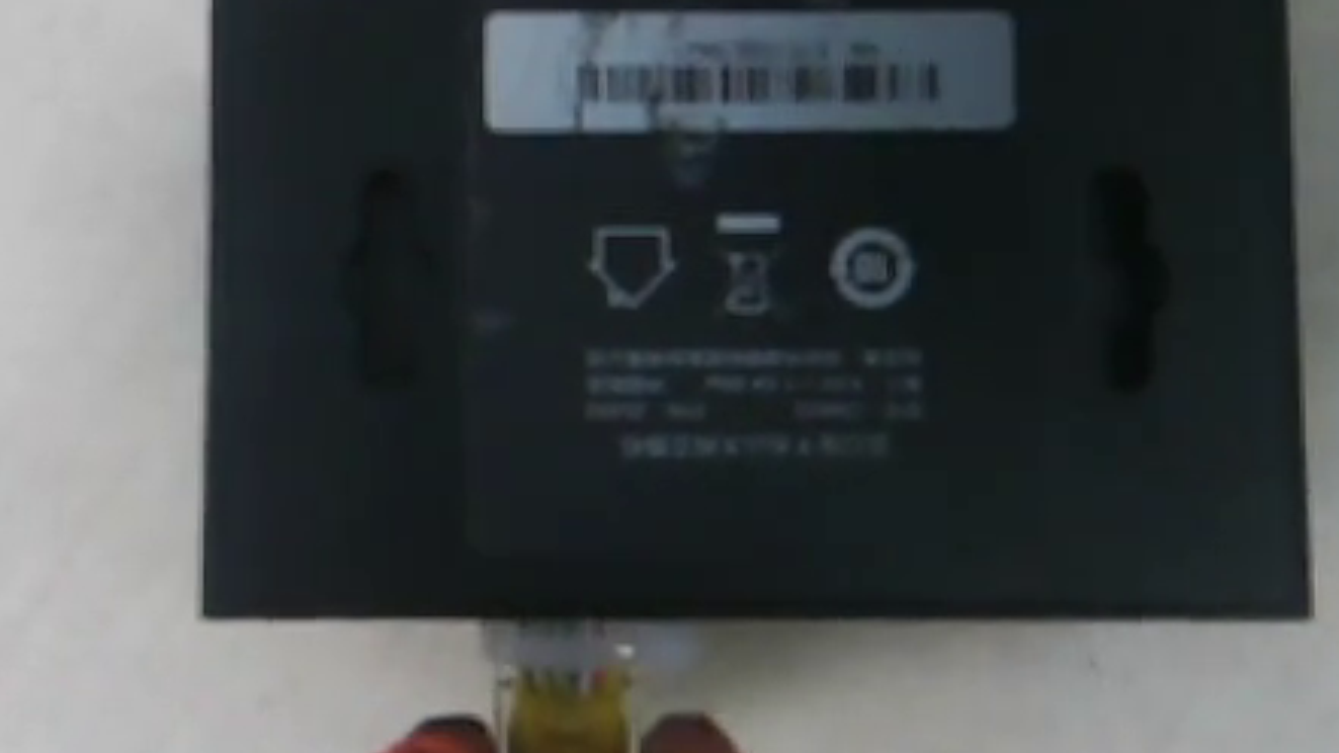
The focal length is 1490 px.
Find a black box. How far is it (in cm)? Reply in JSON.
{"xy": [669, 274], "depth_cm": 11.0}
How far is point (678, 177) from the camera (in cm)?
11.0
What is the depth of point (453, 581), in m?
0.11
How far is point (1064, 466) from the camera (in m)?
0.11
